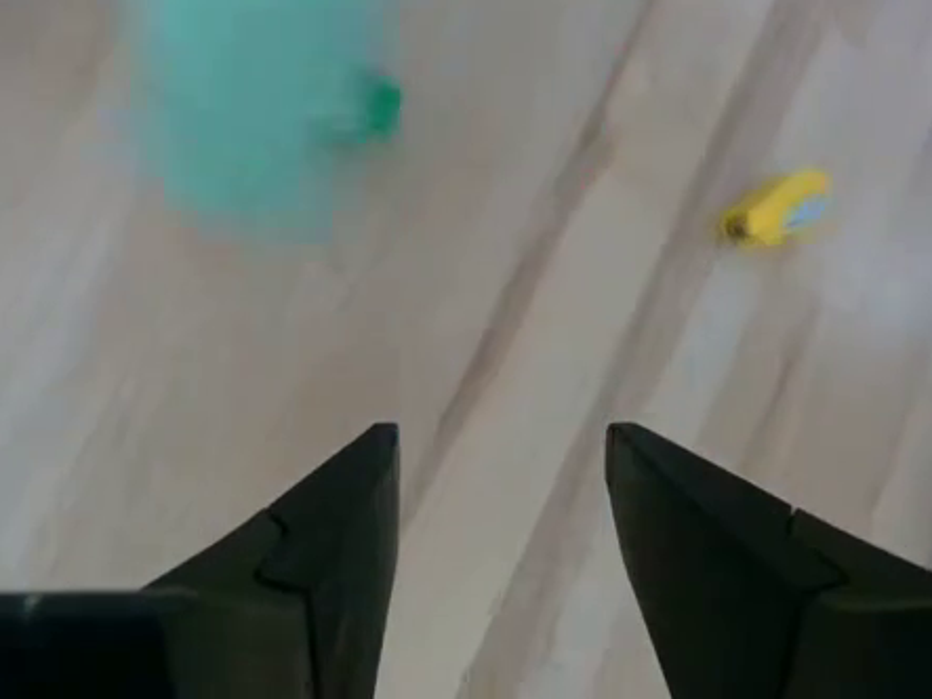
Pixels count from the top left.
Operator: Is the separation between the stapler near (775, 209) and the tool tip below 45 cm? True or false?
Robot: true
